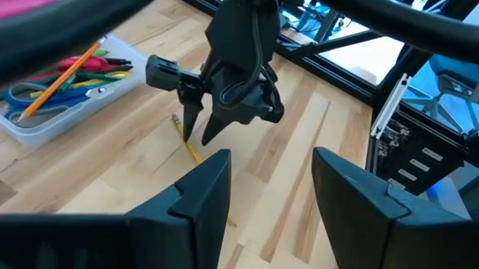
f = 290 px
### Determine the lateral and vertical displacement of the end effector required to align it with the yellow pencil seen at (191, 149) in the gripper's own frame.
92 mm to the left, 133 mm down

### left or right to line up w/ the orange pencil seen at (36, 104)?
left

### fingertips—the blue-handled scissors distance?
~360 mm

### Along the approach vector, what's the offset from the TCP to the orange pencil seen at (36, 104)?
~223 mm

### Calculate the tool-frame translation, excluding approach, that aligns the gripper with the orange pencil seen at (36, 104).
263 mm to the left, 51 mm down

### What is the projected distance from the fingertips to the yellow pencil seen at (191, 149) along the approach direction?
~268 mm

